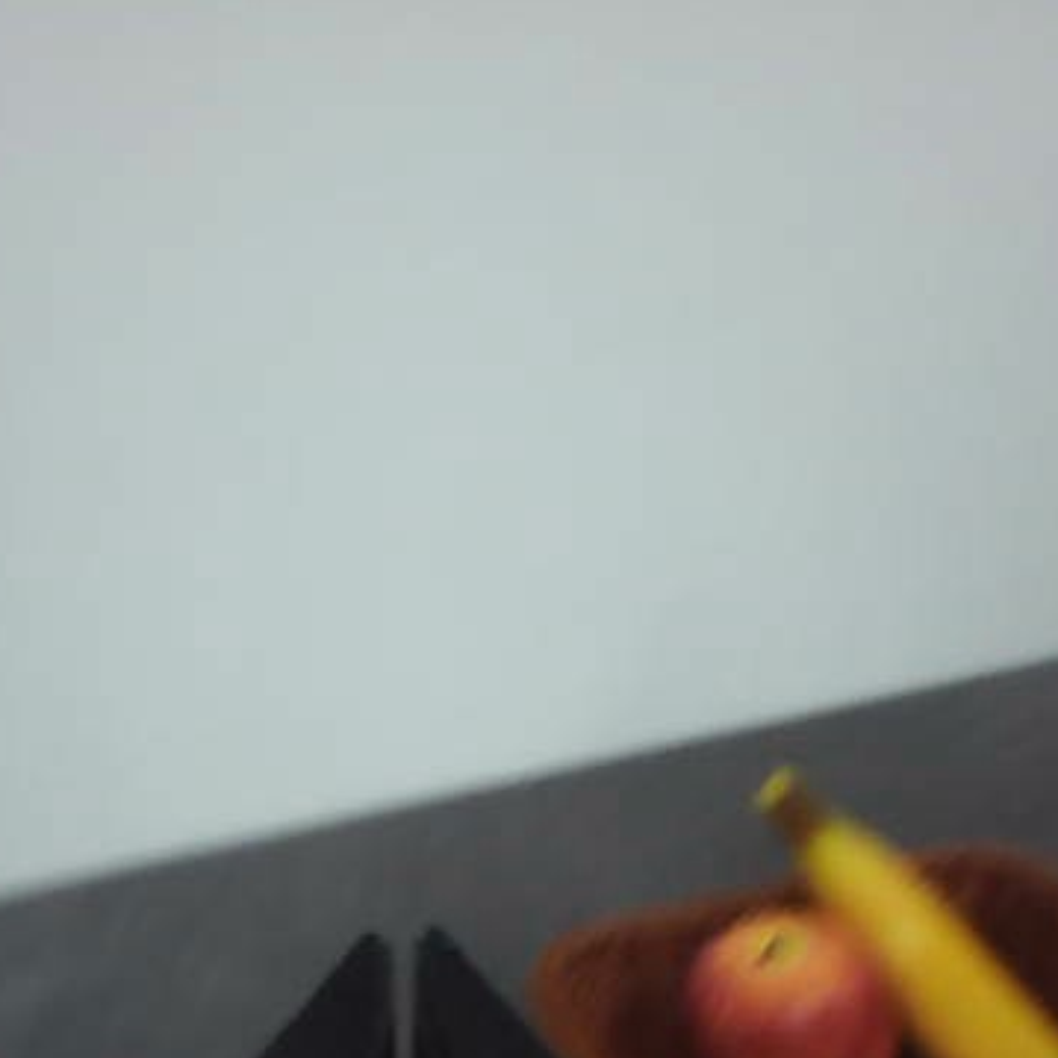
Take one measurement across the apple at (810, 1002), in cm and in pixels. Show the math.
True size ~ 6.3 cm
Endpoints: (689, 1015), (888, 994)
Size in the image = sqrt((888 - 689)**2 + (1015 - 994)**2) = 200 px
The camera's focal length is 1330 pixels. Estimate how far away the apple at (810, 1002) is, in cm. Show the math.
Distance = focal length * true size / size in the image = 1330 * 6.3 / 200 = 41.9 cm
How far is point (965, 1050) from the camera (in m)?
0.421
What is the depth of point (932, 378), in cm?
75.3
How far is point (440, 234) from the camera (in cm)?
69.7
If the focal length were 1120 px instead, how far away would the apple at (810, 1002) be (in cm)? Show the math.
Distance = focal length * true size / size in the image = 1120 * 6.3 / 200 = 35.3 cm
